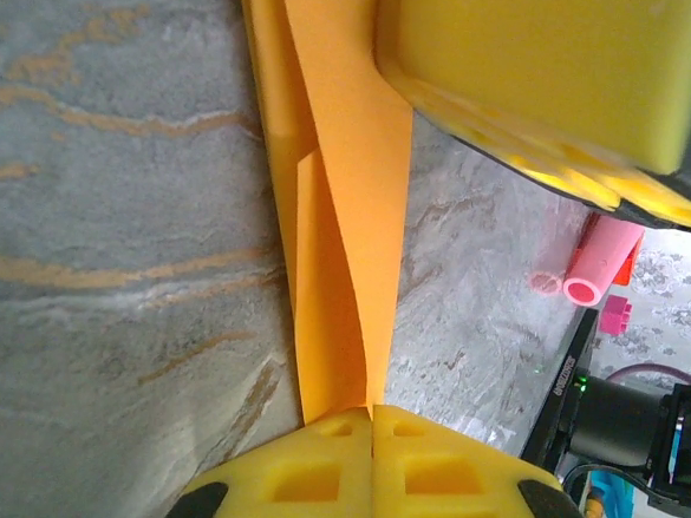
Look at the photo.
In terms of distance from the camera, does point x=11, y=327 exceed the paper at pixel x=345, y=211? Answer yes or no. No
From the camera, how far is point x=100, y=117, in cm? Approximately 4.6cm.
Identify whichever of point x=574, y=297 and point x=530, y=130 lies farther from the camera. I think point x=574, y=297.
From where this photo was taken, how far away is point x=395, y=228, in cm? The camera is 8.3cm from point x=395, y=228.
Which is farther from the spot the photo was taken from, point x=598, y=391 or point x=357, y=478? The farther one is point x=598, y=391.
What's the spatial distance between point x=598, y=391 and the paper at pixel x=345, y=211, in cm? That's roughly 33.6cm.
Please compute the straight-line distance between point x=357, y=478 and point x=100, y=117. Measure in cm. Close to 5.4cm.
